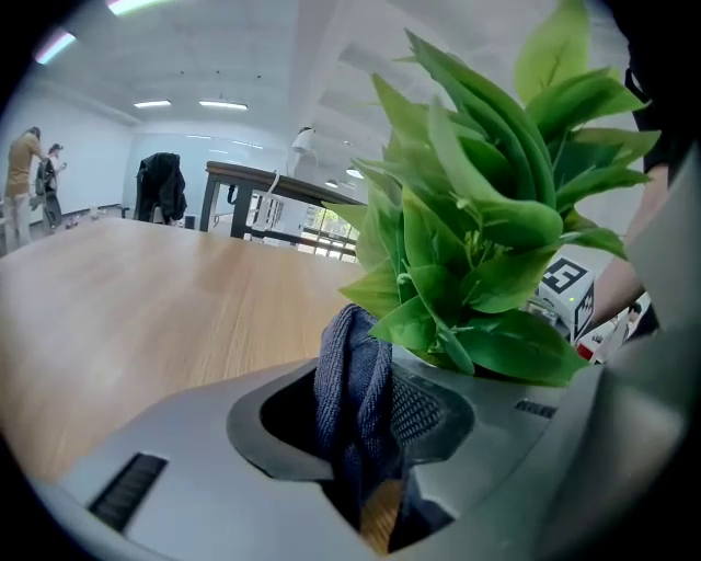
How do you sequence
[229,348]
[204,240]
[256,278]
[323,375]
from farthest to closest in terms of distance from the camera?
[204,240] > [256,278] > [229,348] > [323,375]

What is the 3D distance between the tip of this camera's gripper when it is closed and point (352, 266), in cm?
49.6

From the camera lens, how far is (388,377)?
3.27 inches

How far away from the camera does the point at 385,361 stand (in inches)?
3.44

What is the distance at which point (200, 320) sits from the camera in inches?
6.39

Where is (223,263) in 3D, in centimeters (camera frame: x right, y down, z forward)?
(-28.0, -3.5, 32.1)

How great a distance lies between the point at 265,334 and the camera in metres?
0.18

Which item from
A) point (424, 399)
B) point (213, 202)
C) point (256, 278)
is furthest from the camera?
point (213, 202)

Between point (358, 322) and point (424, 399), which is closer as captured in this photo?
point (424, 399)

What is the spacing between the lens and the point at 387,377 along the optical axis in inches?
3.26

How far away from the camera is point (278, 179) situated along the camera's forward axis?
555mm

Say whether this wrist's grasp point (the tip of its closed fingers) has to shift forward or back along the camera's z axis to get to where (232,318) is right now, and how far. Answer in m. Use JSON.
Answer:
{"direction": "forward", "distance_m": 0.079}

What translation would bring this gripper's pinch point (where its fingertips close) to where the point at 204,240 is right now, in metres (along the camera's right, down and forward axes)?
(-0.448, -0.171, 0.295)

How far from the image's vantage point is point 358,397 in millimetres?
81

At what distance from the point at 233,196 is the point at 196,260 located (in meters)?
0.55

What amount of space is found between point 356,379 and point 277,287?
0.854ft

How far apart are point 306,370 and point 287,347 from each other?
112mm

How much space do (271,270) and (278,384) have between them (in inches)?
13.48

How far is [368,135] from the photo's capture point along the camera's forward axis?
320.7 cm

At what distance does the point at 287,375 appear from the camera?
0.08 m

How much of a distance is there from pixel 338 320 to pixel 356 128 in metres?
4.65

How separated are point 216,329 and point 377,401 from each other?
0.630 feet

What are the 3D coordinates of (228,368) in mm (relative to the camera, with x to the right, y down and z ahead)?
(-115, 86, 126)

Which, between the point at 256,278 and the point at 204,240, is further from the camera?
the point at 204,240

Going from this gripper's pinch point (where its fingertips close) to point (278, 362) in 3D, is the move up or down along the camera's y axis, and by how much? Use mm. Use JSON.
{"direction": "down", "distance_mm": 34}

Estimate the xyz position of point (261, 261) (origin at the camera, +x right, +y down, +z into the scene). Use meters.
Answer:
(-0.224, -0.045, 0.395)

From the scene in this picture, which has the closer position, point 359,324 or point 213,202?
point 359,324
